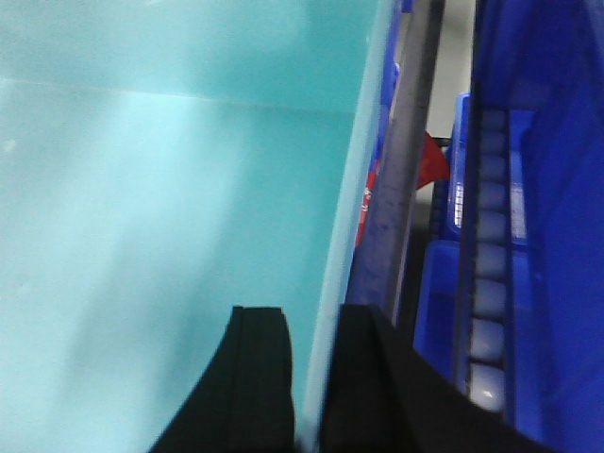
(1) Range to pixel 268,248 in metres?
Solution: About 0.222 m from the camera.
(2) Quick one: depth of pixel 172,317 in metres?
Solution: Around 0.211 m.
(3) What distance separates pixel 73,150 from pixel 55,135 in metres?
Solution: Close to 0.015 m.
(4) Which object has the greater depth, pixel 73,150 or pixel 362,141?
Solution: Pixel 73,150 is further.
(5) Which is the more distant of pixel 55,135 and pixel 492,336?
Solution: I think pixel 492,336.
(6) depth of pixel 157,129
Use metres.
Solution: 0.237 m, roughly.
